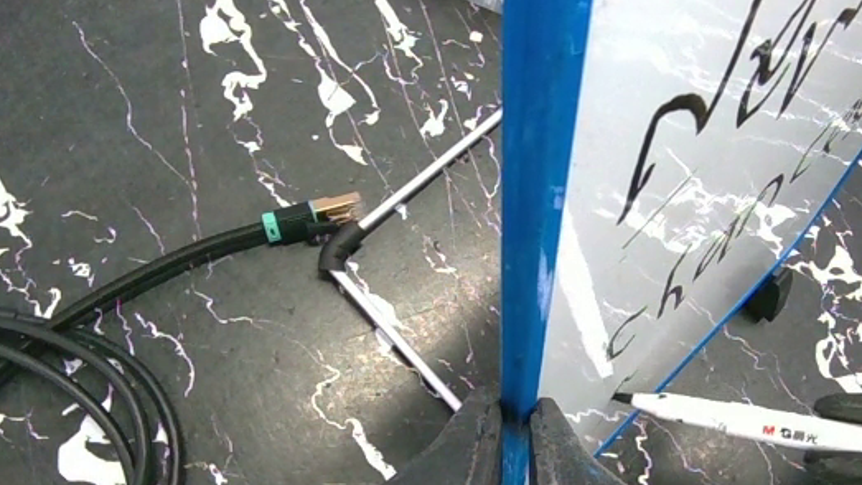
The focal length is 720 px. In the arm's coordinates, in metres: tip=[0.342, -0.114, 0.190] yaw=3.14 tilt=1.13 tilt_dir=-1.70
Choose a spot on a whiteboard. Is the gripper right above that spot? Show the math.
Whiteboard: pixel (674, 207)
Spot straight below the gripper: (513, 405)
Error right in the image: about 0.019 m
Error up in the image: about 0.031 m
Image right, in the arm's axes = (cos(yaw), sin(yaw)) = (cos(3.14), sin(3.14)) = (-1.000, 0.002)
Image up, in the arm's axes = (-sin(yaw), cos(yaw)) = (-0.002, -1.000)
Move = error right * image right + error up * image up = 0.019 * (-1.000, 0.002) + 0.031 * (-0.002, -1.000) = (-0.019, -0.031) m
New position = tip + move = (0.342, -0.114) + (-0.019, -0.031) = (0.323, -0.145) m
Length of the move = sqrt((-0.019)^2 + (-0.031)^2) = 0.036 m
Lined up (within 0.02 m)? 0.036 >= 0.02, so no
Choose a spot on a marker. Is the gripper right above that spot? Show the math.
Marker: pixel (791, 429)
Spot straight below the gripper: (513, 405)
Error right in the image: about 0.090 m
Error up in the image: about -0.001 m
Image right, in the arm's axes = (cos(yaw), sin(yaw)) = (cos(3.14), sin(3.14)) = (-1.000, 0.002)
Image up, in the arm's axes = (-sin(yaw), cos(yaw)) = (-0.002, -1.000)
Move = error right * image right + error up * image up = 0.090 * (-1.000, 0.002) + (-0.001) * (-0.002, -1.000) = (-0.090, 0.001) m
New position = tip + move = (0.342, -0.114) + (-0.090, 0.001) = (0.252, -0.113) m
Length of the move = sqrt((-0.090)^2 + 0.001^2) = 0.090 m
Lined up (within 0.02 m)? 0.090 >= 0.02, so no
